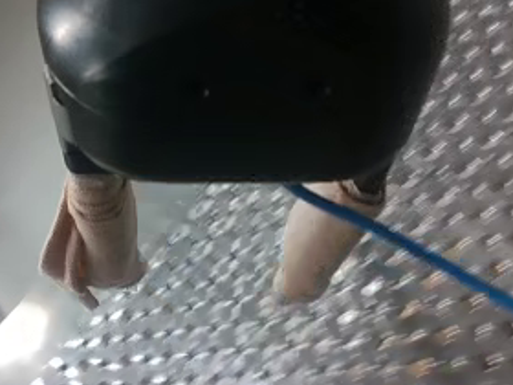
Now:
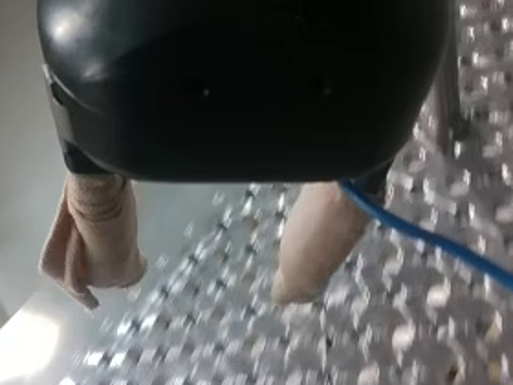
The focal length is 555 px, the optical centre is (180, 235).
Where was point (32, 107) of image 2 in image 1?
[12, 105]
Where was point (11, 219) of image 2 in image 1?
out of view
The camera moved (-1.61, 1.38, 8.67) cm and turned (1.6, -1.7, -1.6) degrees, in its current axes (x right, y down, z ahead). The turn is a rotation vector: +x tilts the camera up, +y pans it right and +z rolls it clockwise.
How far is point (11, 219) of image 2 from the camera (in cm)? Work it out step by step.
Match in image 1: out of view, so can't triangulate
Estimated depth ≈ 135.6 cm
